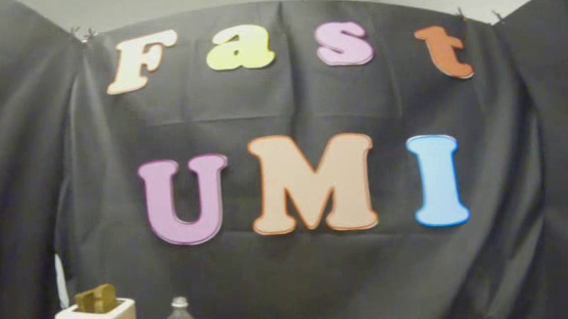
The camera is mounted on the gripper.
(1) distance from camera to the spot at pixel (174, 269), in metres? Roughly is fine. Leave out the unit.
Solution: 0.87
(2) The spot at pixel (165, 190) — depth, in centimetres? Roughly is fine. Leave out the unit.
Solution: 93
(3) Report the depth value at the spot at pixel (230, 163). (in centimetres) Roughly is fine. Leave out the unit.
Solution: 95
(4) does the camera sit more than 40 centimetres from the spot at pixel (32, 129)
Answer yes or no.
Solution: Yes
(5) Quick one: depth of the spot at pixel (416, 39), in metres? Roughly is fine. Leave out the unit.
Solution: 1.08
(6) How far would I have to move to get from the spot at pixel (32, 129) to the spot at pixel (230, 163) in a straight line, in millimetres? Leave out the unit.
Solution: 652
